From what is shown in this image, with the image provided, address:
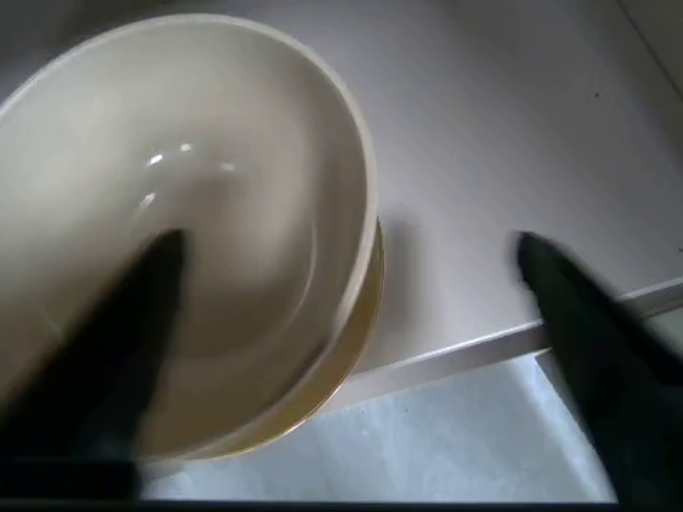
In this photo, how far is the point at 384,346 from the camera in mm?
200

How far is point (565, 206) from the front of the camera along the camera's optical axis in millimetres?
204

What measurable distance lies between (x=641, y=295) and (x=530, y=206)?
0.055 metres

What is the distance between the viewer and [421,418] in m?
0.575

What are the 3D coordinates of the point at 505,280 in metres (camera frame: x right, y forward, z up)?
(0.069, 0.200, -0.010)

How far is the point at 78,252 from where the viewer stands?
0.569 ft

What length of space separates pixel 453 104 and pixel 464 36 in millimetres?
37

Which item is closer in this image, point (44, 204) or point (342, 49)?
point (44, 204)

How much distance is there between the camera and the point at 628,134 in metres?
0.208

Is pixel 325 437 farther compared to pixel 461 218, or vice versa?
pixel 325 437

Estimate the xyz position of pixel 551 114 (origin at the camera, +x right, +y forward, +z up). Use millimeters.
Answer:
(94, 214, 64)

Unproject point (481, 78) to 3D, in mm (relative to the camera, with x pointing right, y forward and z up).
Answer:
(65, 220, 83)

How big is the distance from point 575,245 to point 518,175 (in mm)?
38

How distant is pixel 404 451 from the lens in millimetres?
569

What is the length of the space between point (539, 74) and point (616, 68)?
0.109 feet

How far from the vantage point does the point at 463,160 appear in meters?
0.212

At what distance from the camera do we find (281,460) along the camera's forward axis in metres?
0.584

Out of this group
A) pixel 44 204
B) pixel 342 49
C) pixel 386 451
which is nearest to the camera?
pixel 44 204

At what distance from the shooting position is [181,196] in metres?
0.185

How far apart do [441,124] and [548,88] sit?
0.168ft

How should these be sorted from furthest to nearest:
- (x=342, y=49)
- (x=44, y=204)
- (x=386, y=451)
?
1. (x=386, y=451)
2. (x=342, y=49)
3. (x=44, y=204)

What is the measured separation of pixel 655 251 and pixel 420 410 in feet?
1.403

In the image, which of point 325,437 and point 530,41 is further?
point 325,437
